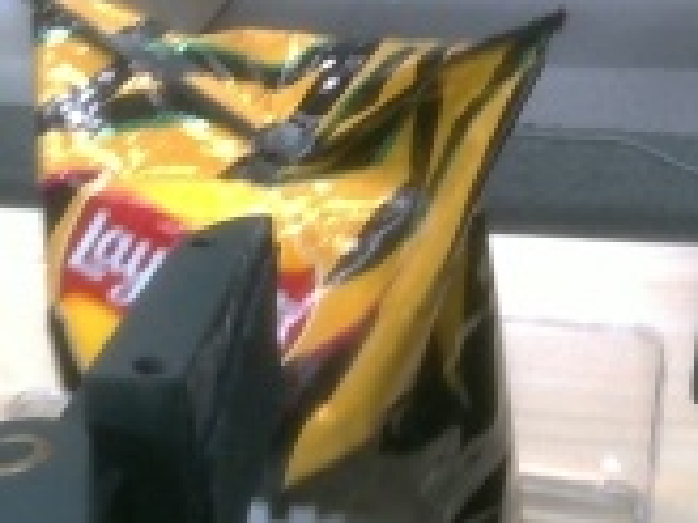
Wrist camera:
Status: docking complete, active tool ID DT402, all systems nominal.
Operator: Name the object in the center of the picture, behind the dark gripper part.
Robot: It is a shiny yellow and black bag of Lay's chips.
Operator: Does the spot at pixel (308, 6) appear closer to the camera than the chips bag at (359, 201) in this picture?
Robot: No
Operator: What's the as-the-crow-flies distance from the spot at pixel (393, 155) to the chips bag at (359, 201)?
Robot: 12 millimeters
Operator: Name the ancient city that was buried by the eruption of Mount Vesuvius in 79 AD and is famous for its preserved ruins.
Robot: Pompeii
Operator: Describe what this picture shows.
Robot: A blurry close-up shows a yellow and black Lay's bag behind a dark gripper part, with a clear plastic item on a light wood-toned surface to the right and a grey area behind.
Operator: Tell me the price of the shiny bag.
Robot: I can't tell the bag's price from this photo.
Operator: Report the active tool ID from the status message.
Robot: The active tool ID is DT402.
